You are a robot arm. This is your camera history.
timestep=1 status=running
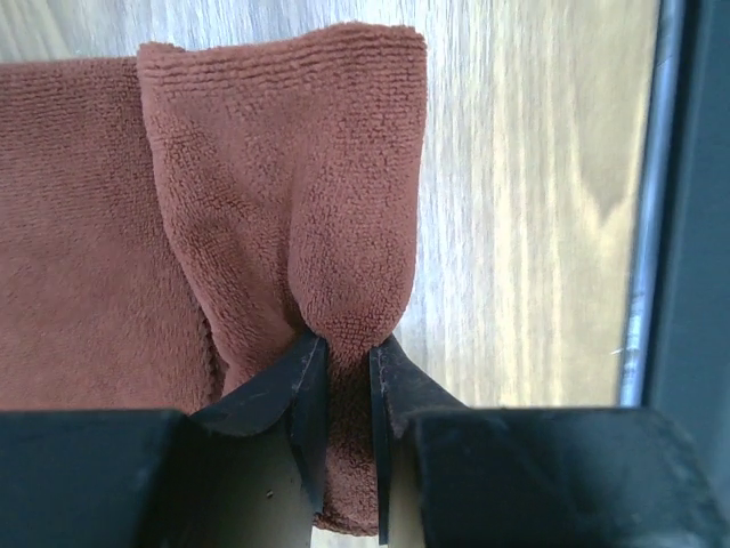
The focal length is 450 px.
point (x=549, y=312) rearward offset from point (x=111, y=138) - 55 mm.
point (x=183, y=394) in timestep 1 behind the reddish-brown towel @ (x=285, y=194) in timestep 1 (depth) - 26 mm.
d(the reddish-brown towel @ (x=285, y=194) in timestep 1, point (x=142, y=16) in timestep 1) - 66 mm.
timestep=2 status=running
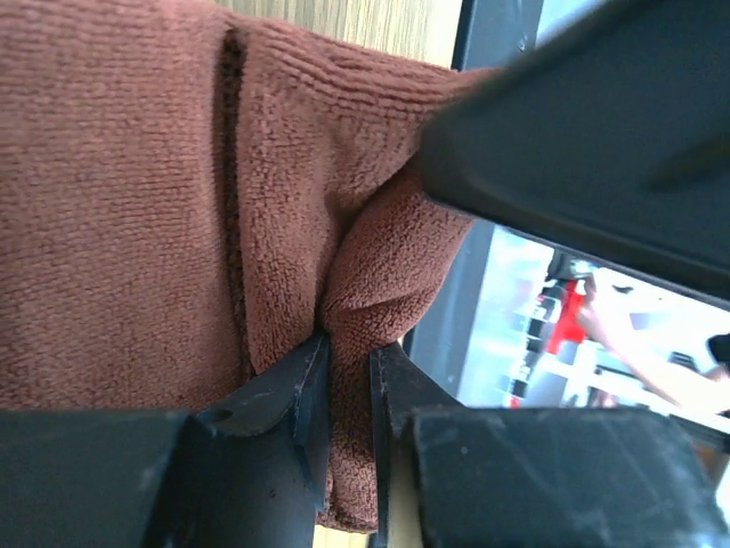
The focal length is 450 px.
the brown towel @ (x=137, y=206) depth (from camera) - 89 mm.
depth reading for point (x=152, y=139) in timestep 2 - 86 mm.
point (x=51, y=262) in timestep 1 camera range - 136 mm.
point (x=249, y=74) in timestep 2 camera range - 88 mm.
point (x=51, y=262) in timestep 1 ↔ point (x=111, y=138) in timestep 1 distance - 43 mm.
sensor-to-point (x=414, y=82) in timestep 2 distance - 88 mm.
